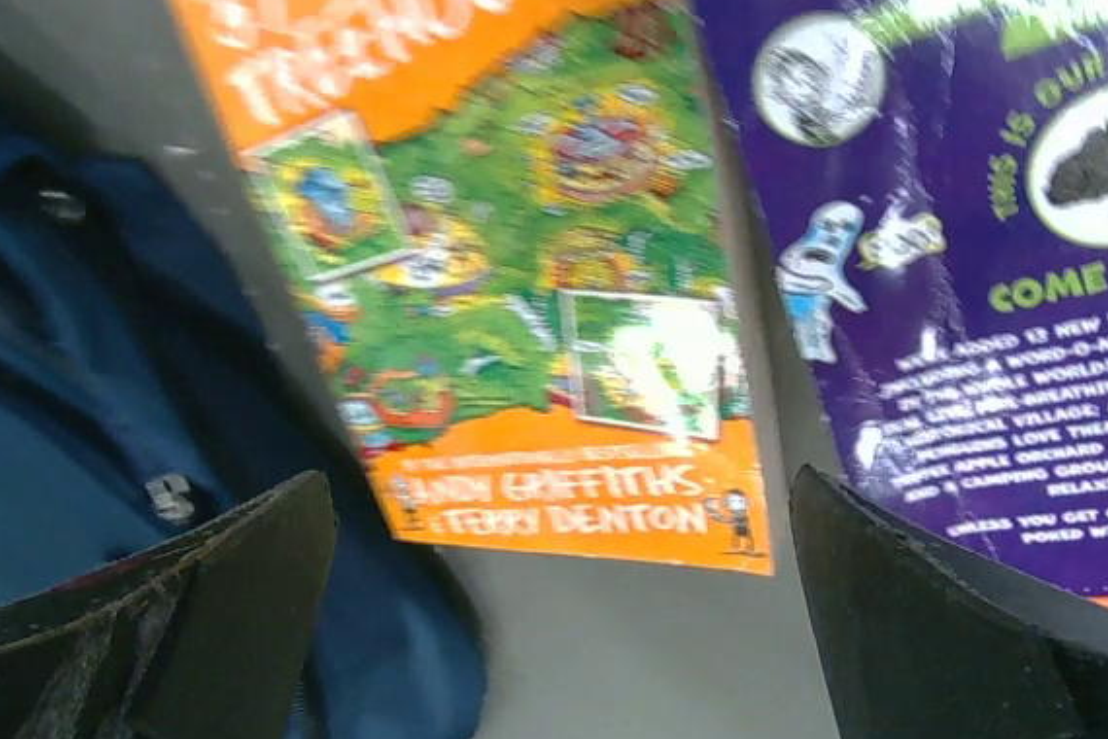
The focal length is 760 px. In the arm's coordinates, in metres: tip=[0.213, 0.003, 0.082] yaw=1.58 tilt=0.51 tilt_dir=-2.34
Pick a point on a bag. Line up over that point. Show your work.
Bag: at (131, 407)
Going straight down, the gripper lands at: (646, 360)
Error right in the picture ≈ -0.156 m
Error up in the picture ≈ -0.035 m
Picture right, in the arm's axes = (cos(yaw), sin(yaw)) = (cos(1.58), sin(1.58)) = (-0.009, 1.000)
Picture up, in the arm's axes = (-sin(yaw), cos(yaw)) = (-1.000, -0.009)
Move = error right · picture right + error up · picture up = -0.156 · (-0.009, 1.000) + (-0.035) · (-1.000, -0.009) = (0.036, -0.156) m
New position = tip + move = (0.213, 0.003) + (0.036, -0.156) = (0.249, -0.153) m
Length of the move = √(0.036² + (-0.156)²) = 0.160 m
Lined up before moving (within 0.02 m)? 0.160 ≥ 0.02, so no
